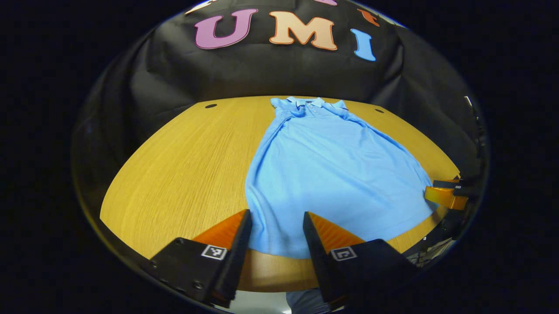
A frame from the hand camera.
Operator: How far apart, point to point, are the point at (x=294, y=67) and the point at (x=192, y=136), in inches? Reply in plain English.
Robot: 21.6 inches
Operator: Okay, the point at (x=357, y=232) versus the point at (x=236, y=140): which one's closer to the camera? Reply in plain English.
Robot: The point at (x=357, y=232) is closer to the camera.
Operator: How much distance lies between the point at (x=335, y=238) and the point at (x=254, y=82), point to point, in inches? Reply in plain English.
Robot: Somewhere around 26.7 inches.
